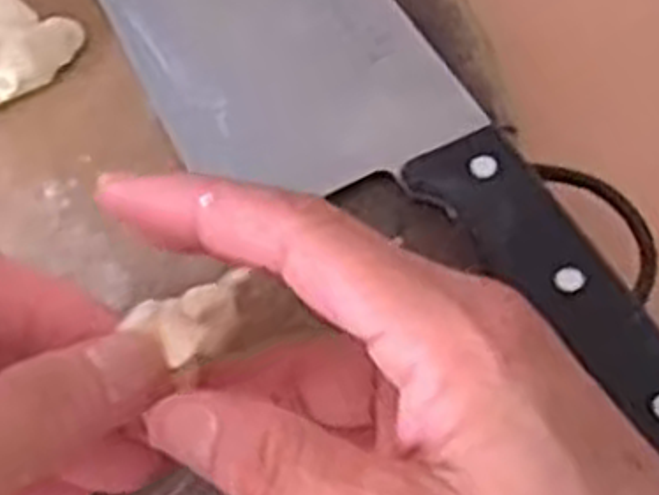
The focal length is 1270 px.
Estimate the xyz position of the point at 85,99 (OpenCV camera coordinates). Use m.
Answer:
(-0.074, -0.045, 0.382)

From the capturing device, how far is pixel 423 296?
23.1cm

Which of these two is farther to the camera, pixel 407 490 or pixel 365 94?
pixel 365 94

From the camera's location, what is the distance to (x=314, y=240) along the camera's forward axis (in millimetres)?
235

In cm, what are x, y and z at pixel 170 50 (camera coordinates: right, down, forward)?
(-4.9, -6.0, 38.6)

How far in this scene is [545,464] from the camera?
21.8 cm

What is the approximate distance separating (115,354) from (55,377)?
16 millimetres

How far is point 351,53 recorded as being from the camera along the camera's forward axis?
1.248ft

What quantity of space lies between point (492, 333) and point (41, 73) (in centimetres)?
20.4

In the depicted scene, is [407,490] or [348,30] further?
[348,30]

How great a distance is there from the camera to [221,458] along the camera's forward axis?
0.238 m

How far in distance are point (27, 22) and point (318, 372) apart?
167mm

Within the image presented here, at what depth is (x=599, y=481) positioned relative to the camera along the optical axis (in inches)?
8.67

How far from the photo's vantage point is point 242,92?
0.375 meters

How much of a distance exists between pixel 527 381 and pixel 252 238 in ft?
0.190

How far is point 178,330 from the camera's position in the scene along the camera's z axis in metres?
0.249

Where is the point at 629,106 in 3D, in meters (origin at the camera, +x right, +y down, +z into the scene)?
(0.162, -0.076, 0.687)

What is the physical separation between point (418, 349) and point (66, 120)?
185 mm

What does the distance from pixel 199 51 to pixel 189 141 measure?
36 mm

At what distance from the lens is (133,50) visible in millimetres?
388
